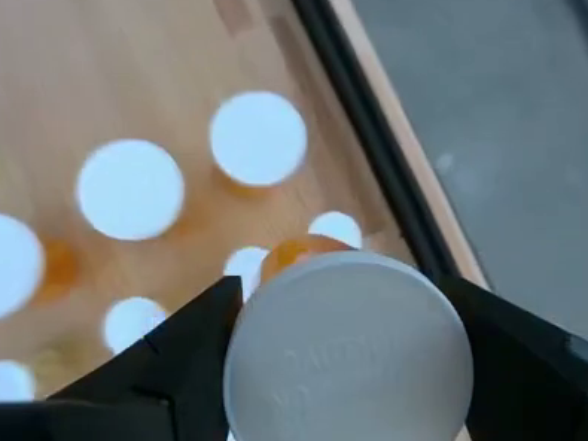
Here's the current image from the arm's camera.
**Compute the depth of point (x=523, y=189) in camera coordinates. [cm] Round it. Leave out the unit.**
133

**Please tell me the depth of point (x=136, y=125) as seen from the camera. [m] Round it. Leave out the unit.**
0.29

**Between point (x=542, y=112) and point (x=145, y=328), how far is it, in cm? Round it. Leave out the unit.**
147

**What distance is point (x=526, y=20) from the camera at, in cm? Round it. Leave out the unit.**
144

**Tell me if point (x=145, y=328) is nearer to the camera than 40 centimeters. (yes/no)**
yes

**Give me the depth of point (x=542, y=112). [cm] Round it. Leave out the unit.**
139

